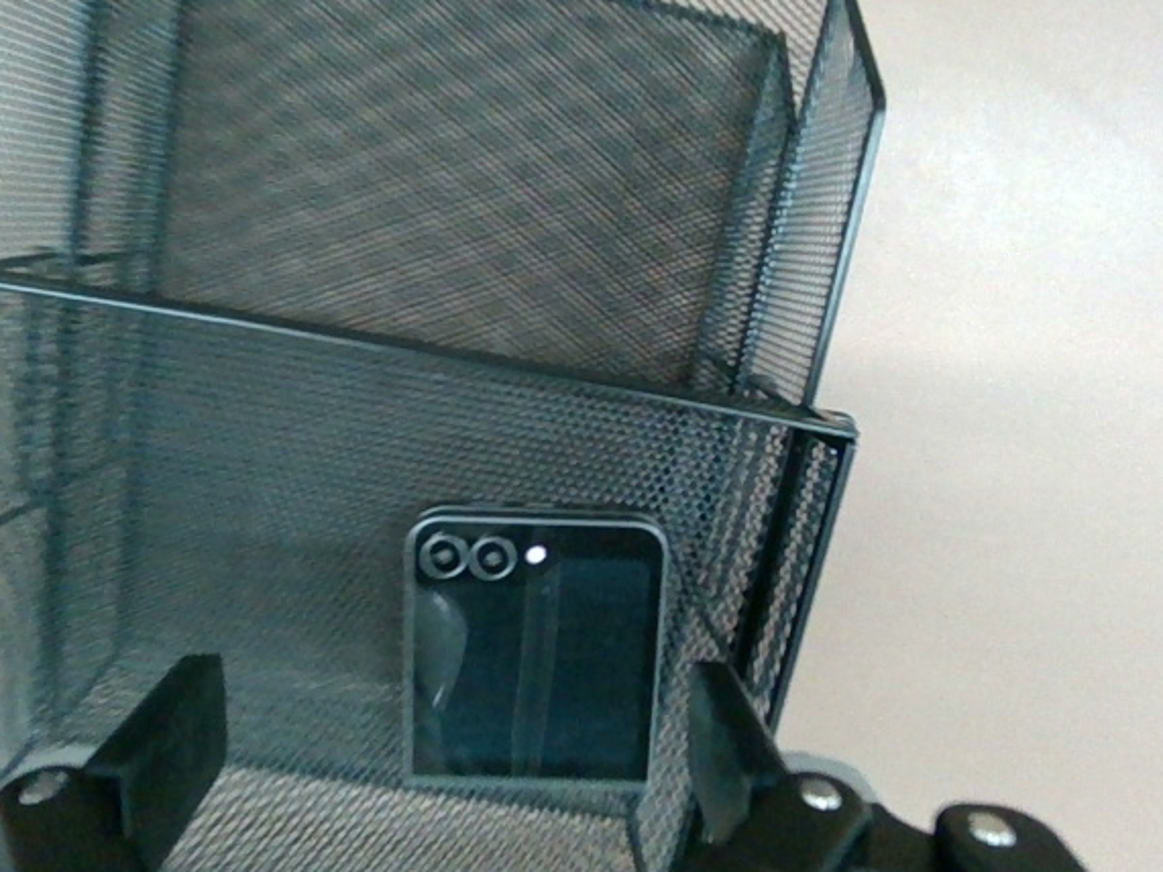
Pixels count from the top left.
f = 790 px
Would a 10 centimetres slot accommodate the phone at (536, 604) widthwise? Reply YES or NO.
YES
